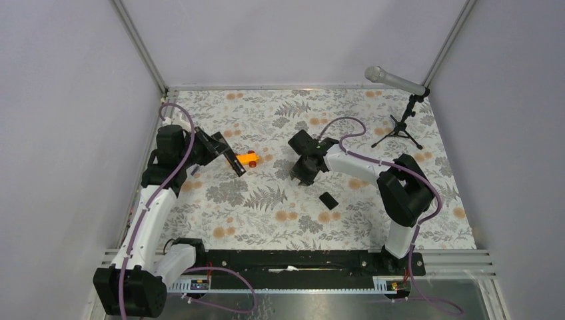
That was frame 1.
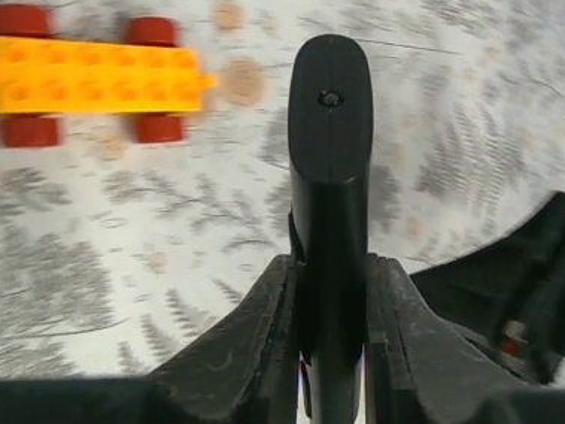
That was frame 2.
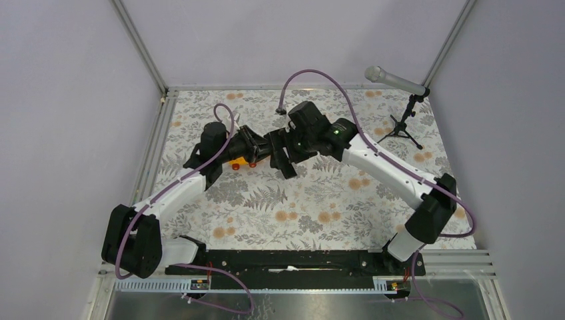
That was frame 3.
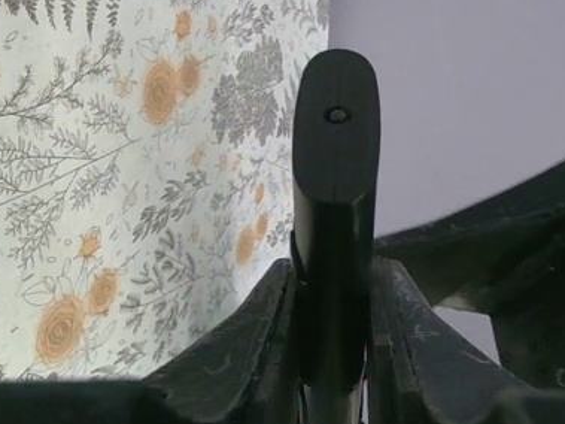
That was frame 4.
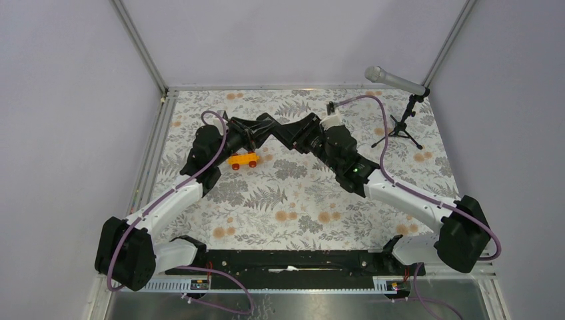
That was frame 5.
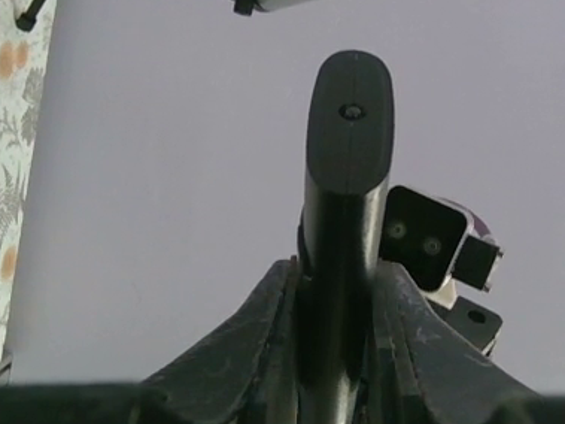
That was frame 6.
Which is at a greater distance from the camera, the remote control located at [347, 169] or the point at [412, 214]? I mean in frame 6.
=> The point at [412, 214]
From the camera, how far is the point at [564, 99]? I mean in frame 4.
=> 71.6 centimetres
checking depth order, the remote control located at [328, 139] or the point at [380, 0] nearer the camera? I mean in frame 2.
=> The remote control located at [328, 139]
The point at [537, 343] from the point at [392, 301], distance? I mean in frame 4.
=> 12.2 centimetres
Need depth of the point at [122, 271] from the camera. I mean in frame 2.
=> 34.5 centimetres
